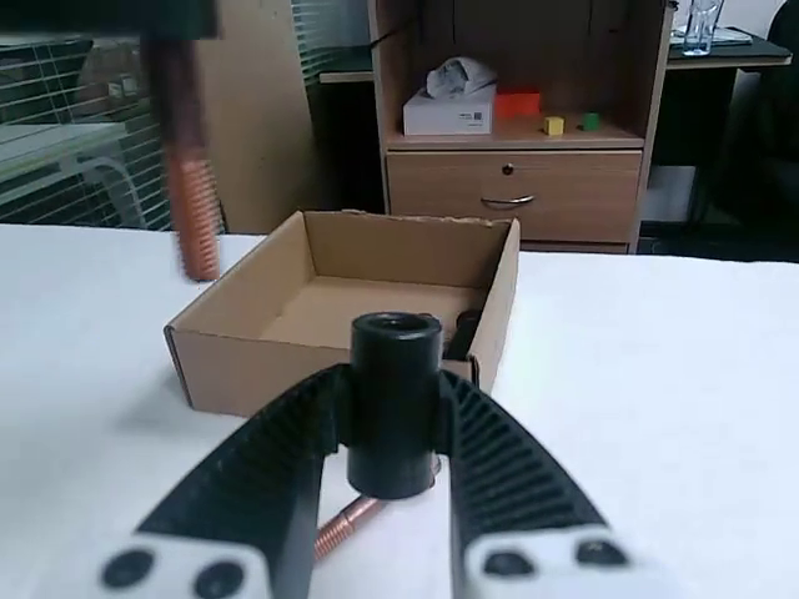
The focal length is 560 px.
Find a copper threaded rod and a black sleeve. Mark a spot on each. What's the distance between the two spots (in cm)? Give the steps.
Copper threaded rod: pixel (350, 524), depth ≈ 22.0 cm
Black sleeve: pixel (396, 399), depth ≈ 12.1 cm
Difference across the image ≈ 6.9 cm
Depth difference = 22.0 - 12.1 = 9.9 cm
Total distance = √(difference across the image² + depth difference²) = √(6.9² + 9.9²) = 12.1 cm
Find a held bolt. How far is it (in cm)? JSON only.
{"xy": [187, 174], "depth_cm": 12.1}
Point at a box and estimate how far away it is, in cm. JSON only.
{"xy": [250, 345], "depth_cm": 26.3}
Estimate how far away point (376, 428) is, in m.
0.123
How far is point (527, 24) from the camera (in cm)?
132.4
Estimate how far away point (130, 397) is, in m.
0.311
